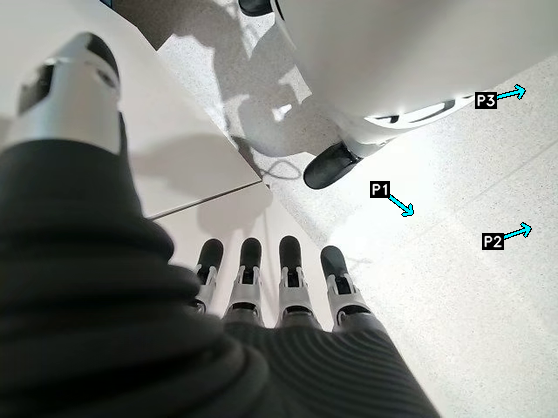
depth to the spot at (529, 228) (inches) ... 22.5
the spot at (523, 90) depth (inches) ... 21.7
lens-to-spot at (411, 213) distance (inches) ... 24.0
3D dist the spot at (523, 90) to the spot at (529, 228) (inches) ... 10.9
